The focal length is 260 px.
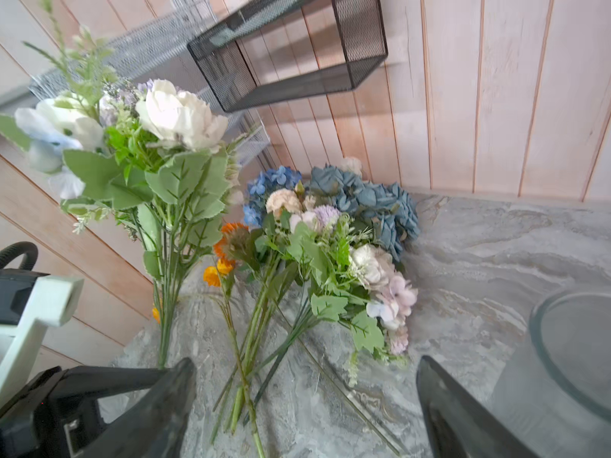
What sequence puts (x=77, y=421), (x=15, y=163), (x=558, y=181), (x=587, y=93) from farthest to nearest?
(x=15, y=163) > (x=558, y=181) > (x=587, y=93) > (x=77, y=421)

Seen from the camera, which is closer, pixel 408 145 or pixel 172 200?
pixel 172 200

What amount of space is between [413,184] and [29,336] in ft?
1.974

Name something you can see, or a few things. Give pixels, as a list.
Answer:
- clear round-rimmed glass vase (610, 357)

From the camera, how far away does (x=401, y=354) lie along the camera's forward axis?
13.33 inches

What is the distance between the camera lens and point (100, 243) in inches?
22.11

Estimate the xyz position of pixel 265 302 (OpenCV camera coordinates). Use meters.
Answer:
(-0.074, 0.126, 0.472)

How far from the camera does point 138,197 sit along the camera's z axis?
194 mm

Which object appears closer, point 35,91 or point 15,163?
point 35,91

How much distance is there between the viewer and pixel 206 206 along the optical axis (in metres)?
0.213

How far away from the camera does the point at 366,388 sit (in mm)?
328

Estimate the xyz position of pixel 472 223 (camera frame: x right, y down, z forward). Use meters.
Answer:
(0.280, -0.009, 0.429)

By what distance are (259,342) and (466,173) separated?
474 mm

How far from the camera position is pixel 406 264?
0.425m

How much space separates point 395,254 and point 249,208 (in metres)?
0.366

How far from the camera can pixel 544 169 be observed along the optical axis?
406 millimetres

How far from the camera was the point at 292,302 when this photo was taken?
0.467 m

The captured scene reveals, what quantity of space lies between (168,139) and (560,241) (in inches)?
19.43
